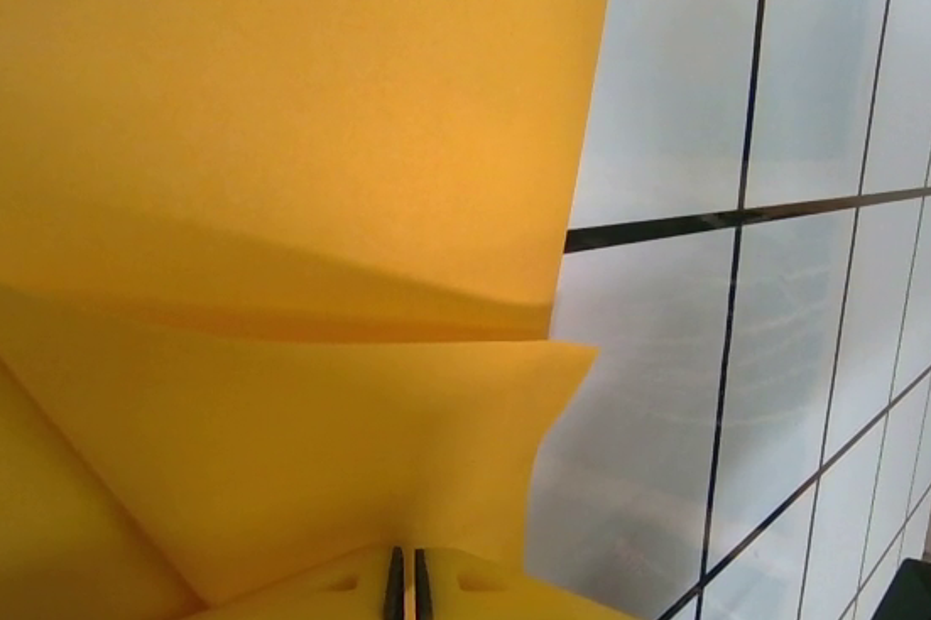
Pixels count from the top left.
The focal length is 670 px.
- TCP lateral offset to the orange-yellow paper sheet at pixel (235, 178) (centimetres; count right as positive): -2
